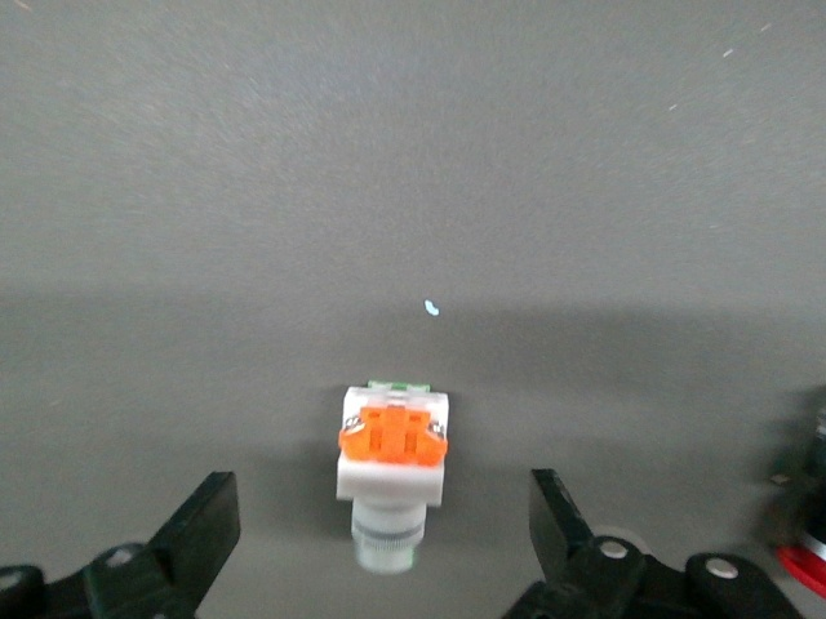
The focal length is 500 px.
the white boxy button vertical alignment error from the gripper axis, hand camera (cm): 0.4 up
remaining stroke from the jaw tips to the white boxy button (cm): 0.9
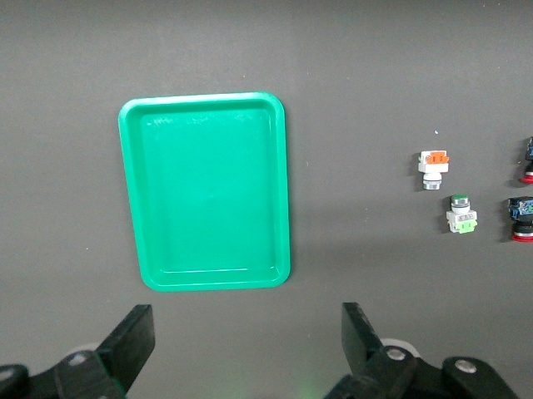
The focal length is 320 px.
the green tray located at column 204, row 191 vertical alignment error from the gripper axis, hand camera (cm): 4.7 up
remaining stroke from the jaw tips to the green tray located at column 204, row 191 (cm): 40.2
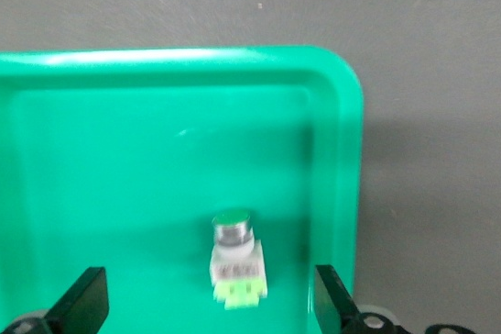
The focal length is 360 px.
remaining stroke from the jaw tips to the green button located at column 236, row 258 (cm): 7.8
